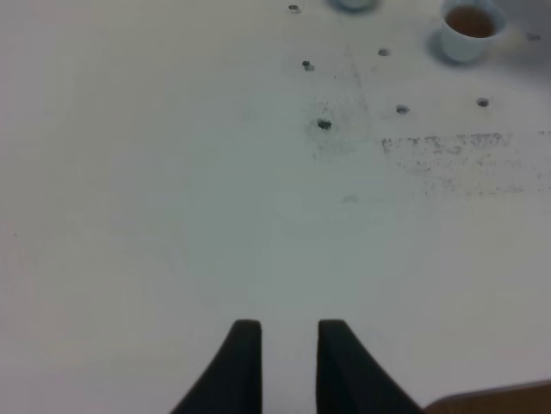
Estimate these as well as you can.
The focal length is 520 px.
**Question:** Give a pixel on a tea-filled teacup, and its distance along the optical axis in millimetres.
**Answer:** x=469, y=29, 458mm

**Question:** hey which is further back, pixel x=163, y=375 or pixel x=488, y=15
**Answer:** It would be pixel x=488, y=15.

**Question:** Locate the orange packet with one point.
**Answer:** This photo doesn't show any orange packet.

